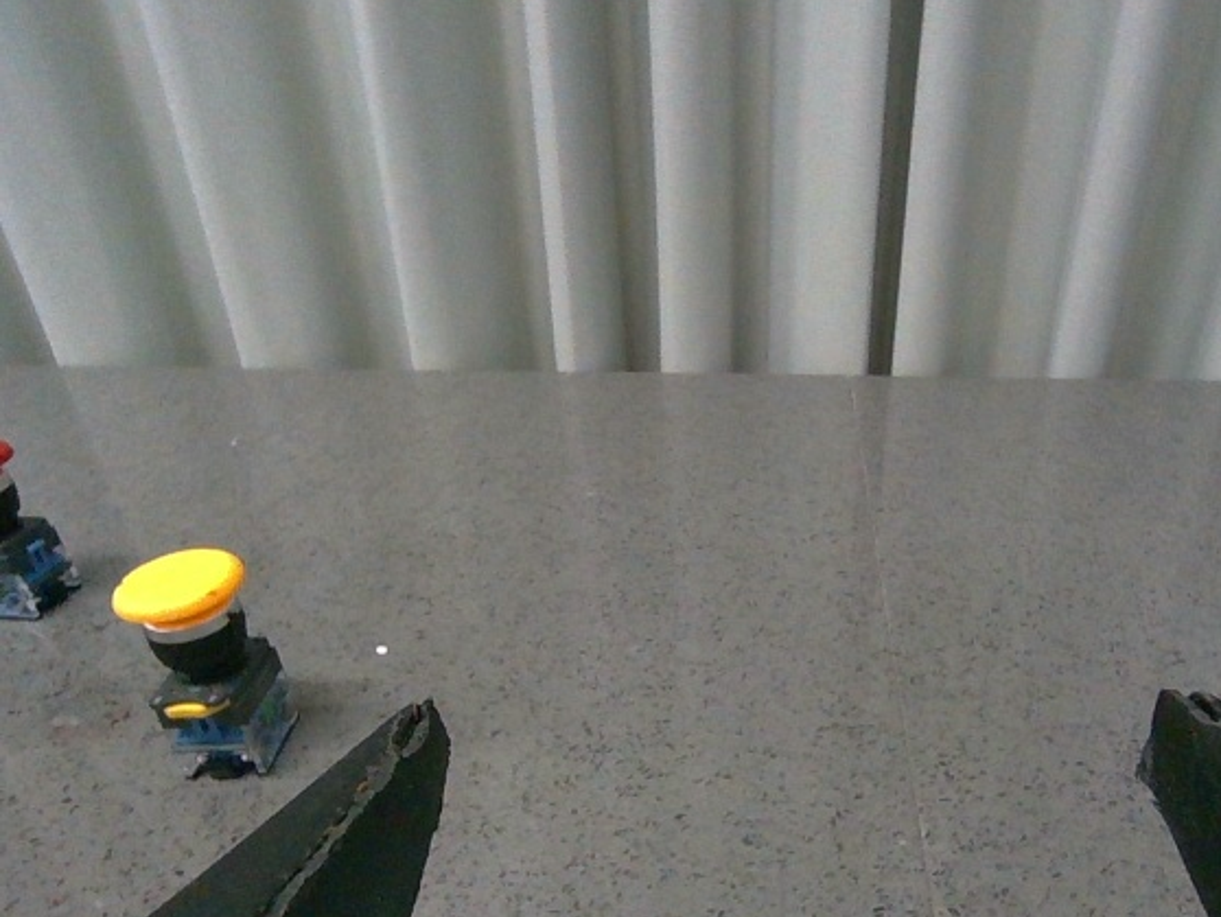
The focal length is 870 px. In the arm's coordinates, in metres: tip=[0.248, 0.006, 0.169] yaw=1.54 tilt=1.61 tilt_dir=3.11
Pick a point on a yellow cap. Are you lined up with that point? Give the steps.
Yellow cap: pixel (182, 589)
Going straight down, the gripper lands: below the image
Gap right in the image ≈ -0.179 m
Gap up in the image ≈ 0.159 m
Image right, in the arm's axes = (cos(yaw), sin(yaw)) = (cos(1.54), sin(1.54)) = (0.031, 1.000)
Image up, in the arm's axes = (-sin(yaw), cos(yaw)) = (-1.000, 0.031)
Move = gap right × image right + gap up × image up = -0.179 × (0.031, 1.000) + 0.159 × (-1.000, 0.031) = (-0.165, -0.174) m
Goal = tip + move = (0.248, 0.006) + (-0.165, -0.174) = (0.083, -0.168) m
Distance to move = √((-0.165)² + (-0.174)²) = 0.240 m
Lined up (within 0.02 m)? 0.240 ≥ 0.02, so no
